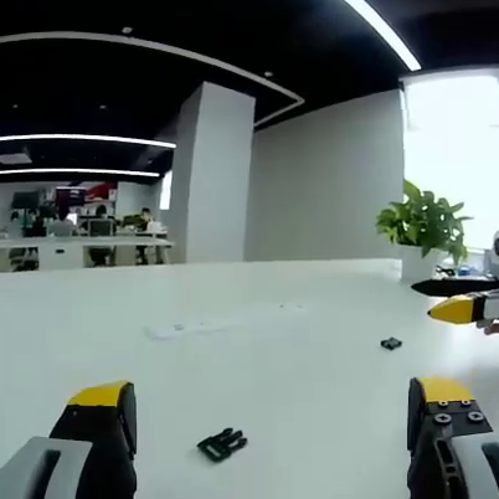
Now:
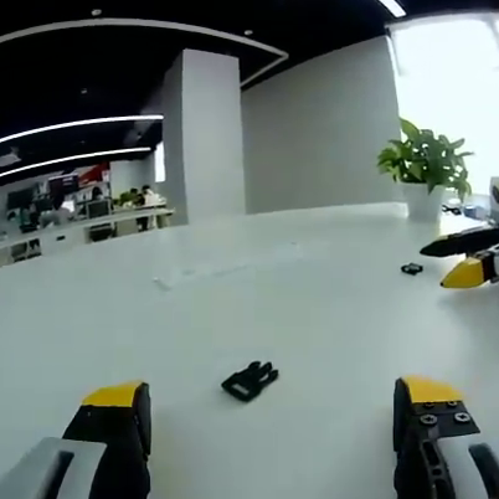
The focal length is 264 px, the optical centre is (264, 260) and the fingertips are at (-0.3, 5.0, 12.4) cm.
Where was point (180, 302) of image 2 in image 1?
[168, 354]
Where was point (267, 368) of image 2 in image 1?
[238, 435]
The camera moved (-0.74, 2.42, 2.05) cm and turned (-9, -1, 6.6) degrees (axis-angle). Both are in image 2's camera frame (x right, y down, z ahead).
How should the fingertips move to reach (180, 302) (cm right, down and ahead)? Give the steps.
In image 1: (168, 354)
Lens distortion: too large to triangulate
Estimated depth ≈ 24.1 cm
Right of the camera ≈ -8.0 cm
Down from the camera ≈ 4.0 cm
Offset = (right, down, depth) - fingertips = (-8.0, 4.0, 24.1) - (-0.3, 5.0, 12.4) = (-7.7, -1.0, 11.7) cm
Between the fingers? no
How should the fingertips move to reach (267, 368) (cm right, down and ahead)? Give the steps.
In image 1: (238, 435)
Lens distortion: too large to triangulate
Estimated depth ≈ 13.8 cm
Right of the camera ≈ 0.2 cm
Down from the camera ≈ 6.0 cm
Offset = (right, down, depth) - fingertips = (0.2, 6.0, 13.8) - (-0.3, 5.0, 12.4) = (0.5, 1.0, 1.4) cm
Between the fingers? maybe
